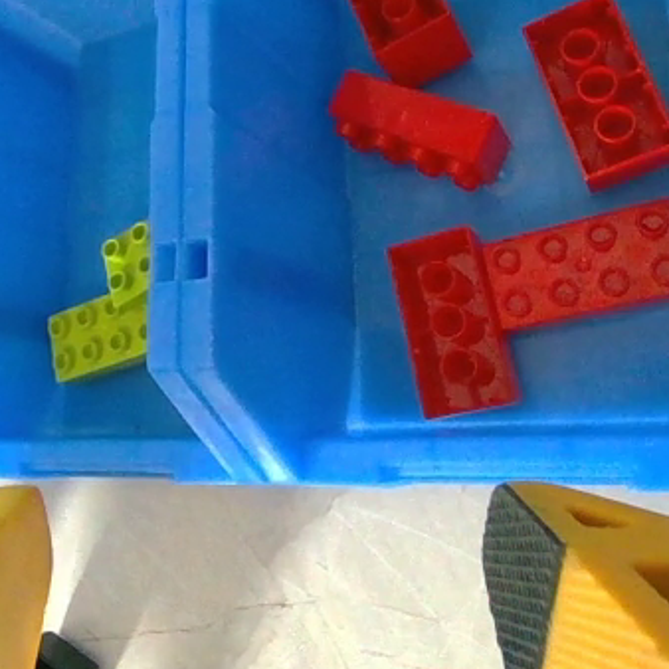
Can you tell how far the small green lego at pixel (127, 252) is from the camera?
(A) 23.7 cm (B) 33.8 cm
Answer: (B)
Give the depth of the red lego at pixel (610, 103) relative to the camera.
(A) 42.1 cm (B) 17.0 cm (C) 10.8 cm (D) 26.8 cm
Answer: (D)
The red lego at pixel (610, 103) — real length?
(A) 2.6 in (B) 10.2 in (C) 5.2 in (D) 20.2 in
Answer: (A)
